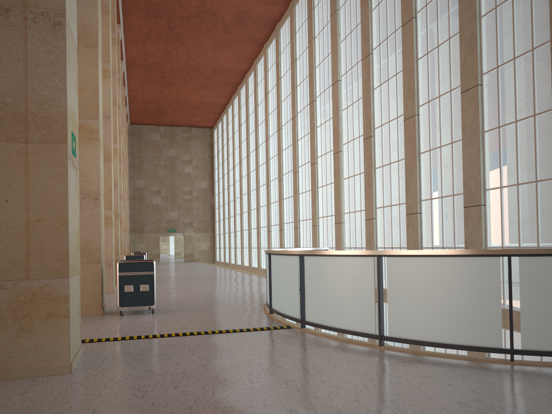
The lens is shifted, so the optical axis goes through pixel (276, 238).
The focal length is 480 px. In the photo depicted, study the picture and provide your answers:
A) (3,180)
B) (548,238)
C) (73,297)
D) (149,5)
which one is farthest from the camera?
(149,5)

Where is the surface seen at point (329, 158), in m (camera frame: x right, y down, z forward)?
(2.79, -4.18, 25.08)

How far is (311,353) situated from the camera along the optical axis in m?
8.33

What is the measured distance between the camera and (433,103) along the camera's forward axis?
639 inches

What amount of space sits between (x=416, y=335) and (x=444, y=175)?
350 inches

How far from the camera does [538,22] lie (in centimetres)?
1193

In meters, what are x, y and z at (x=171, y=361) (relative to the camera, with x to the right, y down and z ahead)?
(-1.74, 2.05, 7.94)

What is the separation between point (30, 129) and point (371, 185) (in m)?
15.2

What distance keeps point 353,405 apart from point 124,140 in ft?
145

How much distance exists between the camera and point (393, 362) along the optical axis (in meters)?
7.57

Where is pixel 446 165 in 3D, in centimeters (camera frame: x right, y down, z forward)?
(557, -238, 1557)

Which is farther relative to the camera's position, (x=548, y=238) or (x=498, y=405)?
(x=548, y=238)

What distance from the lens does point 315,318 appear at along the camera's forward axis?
33.6 feet

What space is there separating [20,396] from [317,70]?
24.0 meters

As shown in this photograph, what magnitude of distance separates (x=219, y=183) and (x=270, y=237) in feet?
79.3

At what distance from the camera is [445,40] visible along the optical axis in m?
15.5

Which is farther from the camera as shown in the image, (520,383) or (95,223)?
(95,223)

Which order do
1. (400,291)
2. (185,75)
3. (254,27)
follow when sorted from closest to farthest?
(400,291), (254,27), (185,75)

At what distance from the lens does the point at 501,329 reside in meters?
7.49

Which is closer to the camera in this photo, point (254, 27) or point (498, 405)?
point (498, 405)

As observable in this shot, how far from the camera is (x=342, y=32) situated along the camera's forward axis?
23.3m

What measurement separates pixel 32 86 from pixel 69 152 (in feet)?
3.58

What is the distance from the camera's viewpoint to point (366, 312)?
8.97m
